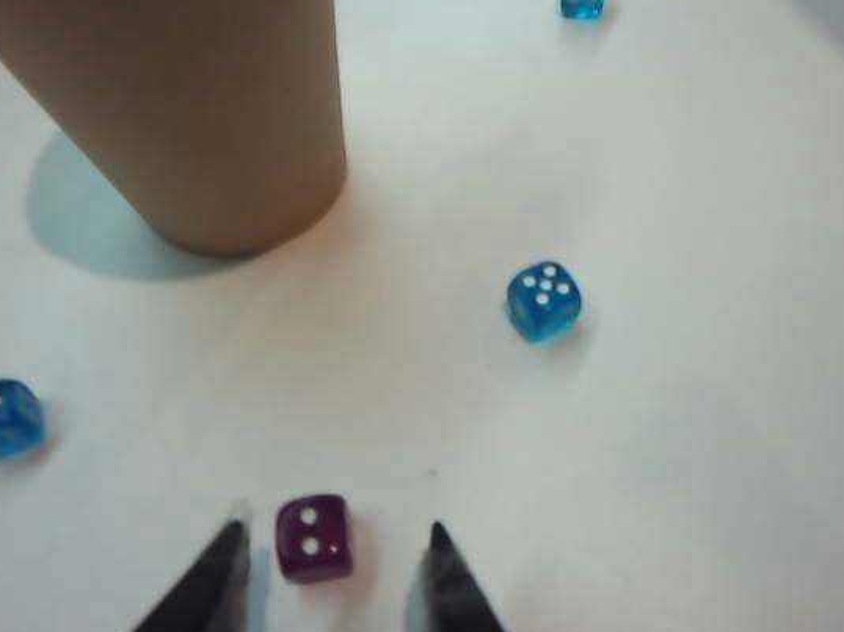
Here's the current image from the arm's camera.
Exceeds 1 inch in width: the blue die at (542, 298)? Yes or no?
No.
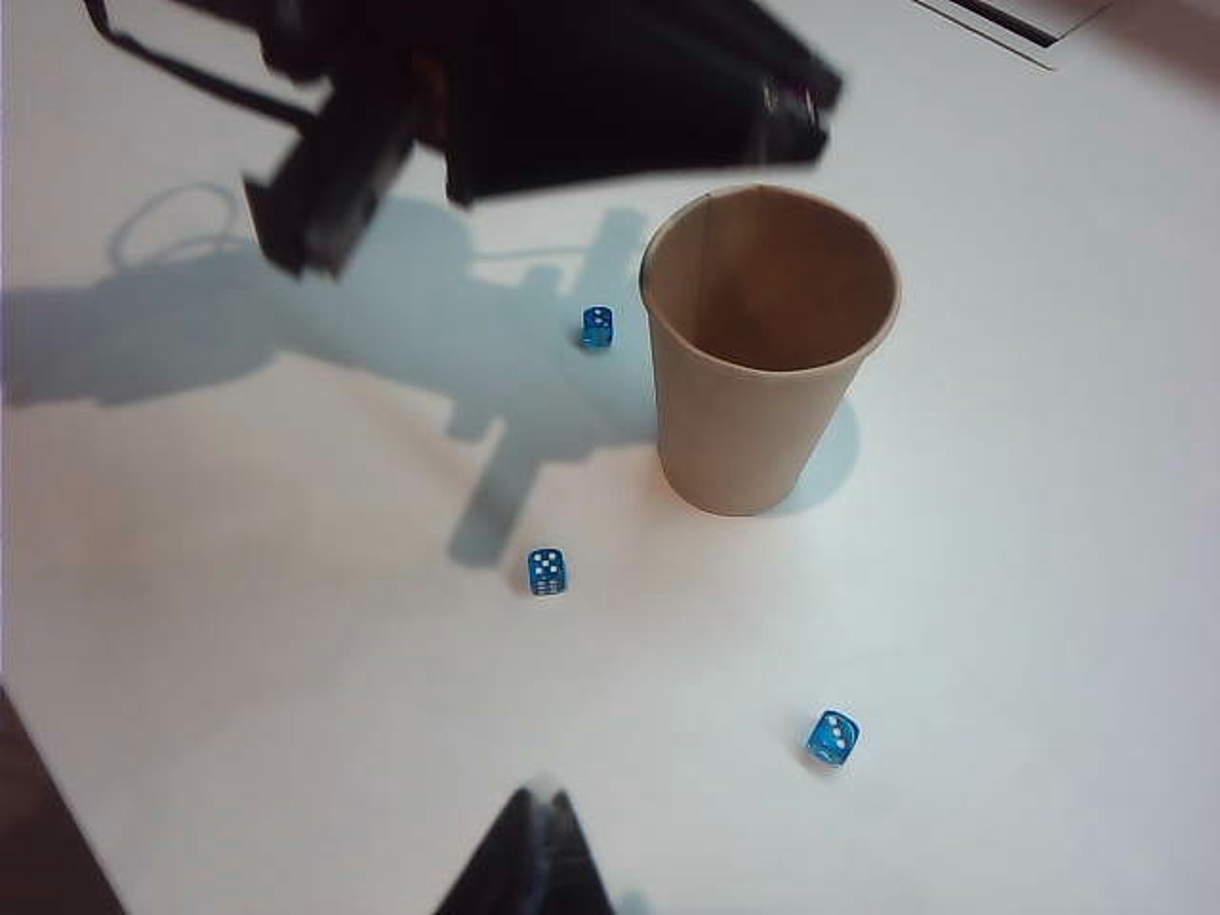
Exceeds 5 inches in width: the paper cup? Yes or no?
No.
